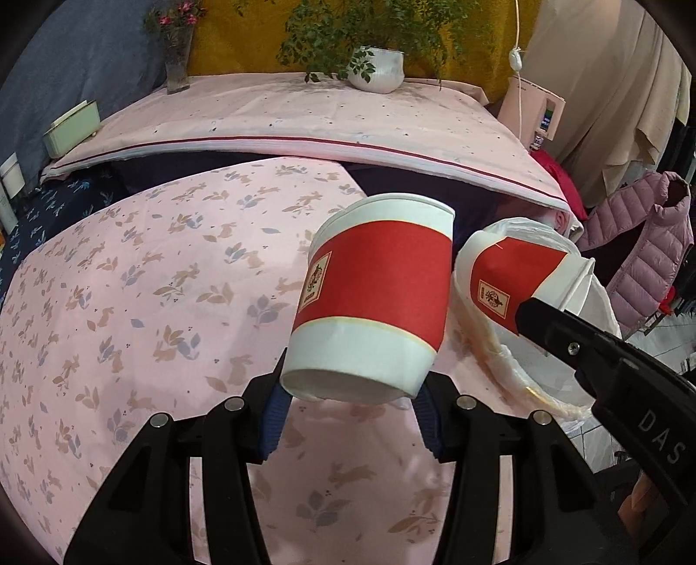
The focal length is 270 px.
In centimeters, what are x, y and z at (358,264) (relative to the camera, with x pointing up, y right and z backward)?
(0.6, 0.4, -9.4)

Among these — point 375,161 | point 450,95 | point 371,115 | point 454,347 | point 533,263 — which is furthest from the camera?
point 450,95

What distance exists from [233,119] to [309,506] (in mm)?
502

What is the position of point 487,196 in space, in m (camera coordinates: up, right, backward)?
(0.209, 0.337, -0.561)

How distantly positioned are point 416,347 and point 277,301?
0.155 m

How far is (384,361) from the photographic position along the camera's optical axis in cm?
7.5

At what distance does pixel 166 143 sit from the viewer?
1.137 ft

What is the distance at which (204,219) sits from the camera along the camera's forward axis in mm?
268

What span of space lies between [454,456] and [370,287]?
0.060m

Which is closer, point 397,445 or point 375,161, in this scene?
point 397,445

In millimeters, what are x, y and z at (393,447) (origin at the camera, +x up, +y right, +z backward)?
(-110, 30, -152)

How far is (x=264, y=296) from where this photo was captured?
0.705ft

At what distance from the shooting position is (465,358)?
0.193m

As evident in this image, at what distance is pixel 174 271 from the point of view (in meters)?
0.221

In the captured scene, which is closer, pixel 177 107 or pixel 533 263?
pixel 533 263

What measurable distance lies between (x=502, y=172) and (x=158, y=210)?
0.513 metres

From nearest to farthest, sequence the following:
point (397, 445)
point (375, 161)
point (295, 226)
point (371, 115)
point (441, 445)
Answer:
point (441, 445) → point (397, 445) → point (295, 226) → point (375, 161) → point (371, 115)

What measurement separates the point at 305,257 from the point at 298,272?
0.018 m

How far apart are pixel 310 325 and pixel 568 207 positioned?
1.695 feet

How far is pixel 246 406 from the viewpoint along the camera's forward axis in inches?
2.92

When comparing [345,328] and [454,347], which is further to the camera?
[454,347]

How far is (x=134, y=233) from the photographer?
246mm

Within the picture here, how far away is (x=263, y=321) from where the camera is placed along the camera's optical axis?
0.201 metres
